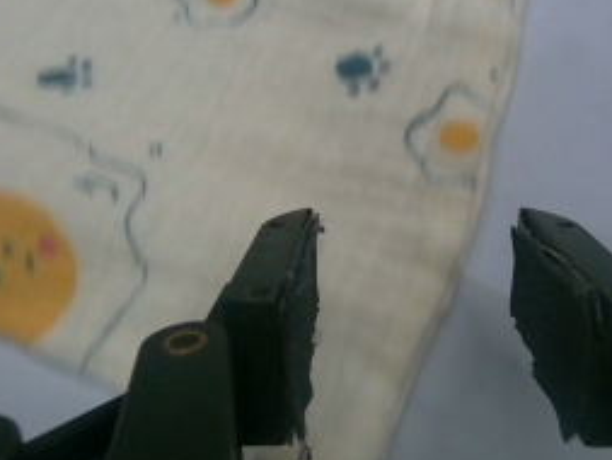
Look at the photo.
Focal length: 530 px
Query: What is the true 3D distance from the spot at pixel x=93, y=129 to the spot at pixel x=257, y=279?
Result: about 4.2 inches
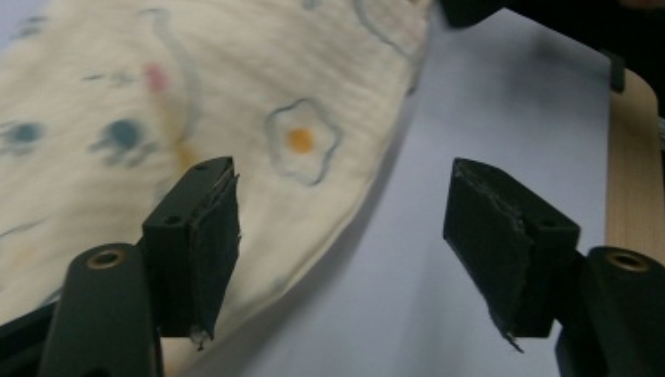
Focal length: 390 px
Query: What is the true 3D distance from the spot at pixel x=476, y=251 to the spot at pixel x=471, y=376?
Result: about 2.9 inches
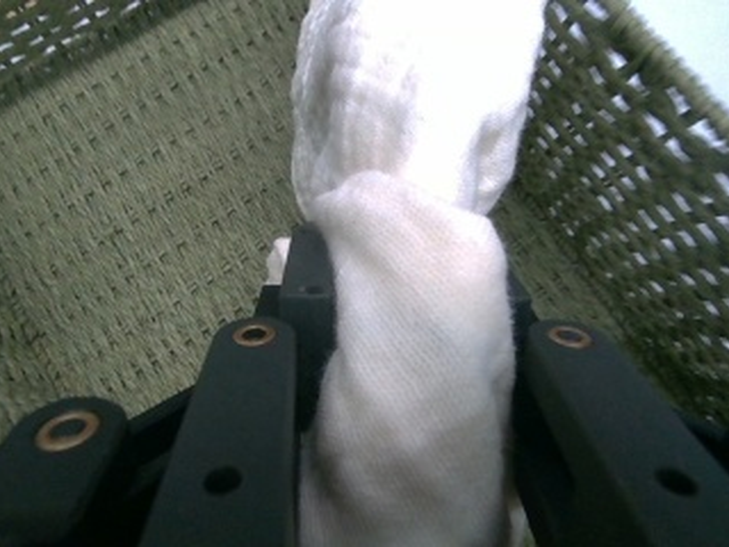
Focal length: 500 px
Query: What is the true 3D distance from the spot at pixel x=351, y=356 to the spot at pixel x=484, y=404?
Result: about 0.8 inches
